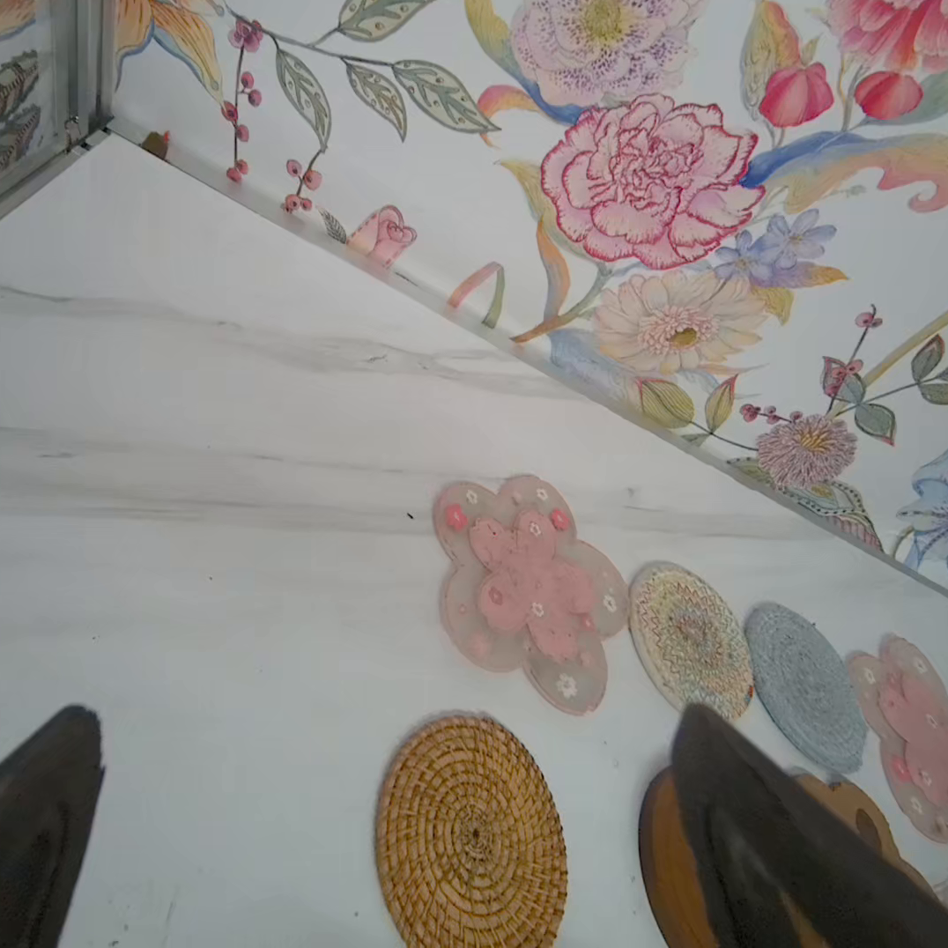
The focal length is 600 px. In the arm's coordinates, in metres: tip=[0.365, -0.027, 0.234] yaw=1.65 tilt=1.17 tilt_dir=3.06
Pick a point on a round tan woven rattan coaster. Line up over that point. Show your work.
Round tan woven rattan coaster: at (469, 834)
Going straight down, the gripper lands at: (189, 855)
Error right in the image ≈ 0.134 m
Error up in the image ≈ 0.010 m
Image right, in the arm's axes = (cos(yaw), sin(yaw)) = (cos(1.65), sin(1.65)) = (-0.079, 0.997)
Image up, in the arm's axes = (-sin(yaw), cos(yaw)) = (-0.997, -0.079)
Move = error right · image right + error up · image up = 0.134 · (-0.079, 0.997) + 0.010 · (-0.997, -0.079) = (-0.021, 0.133) m
New position = tip + move = (0.365, -0.027) + (-0.021, 0.133) = (0.344, 0.106) m
Distance to move = √((-0.021)² + 0.133²) = 0.135 m
Lined up before the move (within 0.02 m)? 0.135 ≥ 0.02, so no
